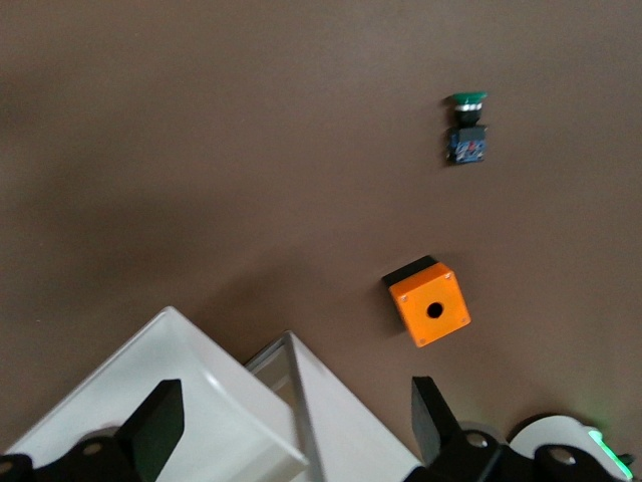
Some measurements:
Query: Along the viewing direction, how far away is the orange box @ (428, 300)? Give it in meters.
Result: 0.457 meters.
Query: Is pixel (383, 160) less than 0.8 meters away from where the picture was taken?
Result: Yes.
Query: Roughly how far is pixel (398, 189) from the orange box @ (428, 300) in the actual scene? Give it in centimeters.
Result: 13.9 centimeters.
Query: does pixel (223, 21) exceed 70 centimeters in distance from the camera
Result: No.
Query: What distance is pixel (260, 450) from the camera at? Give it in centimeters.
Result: 36.1 centimeters.
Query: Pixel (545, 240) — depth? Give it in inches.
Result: 20.9 inches.
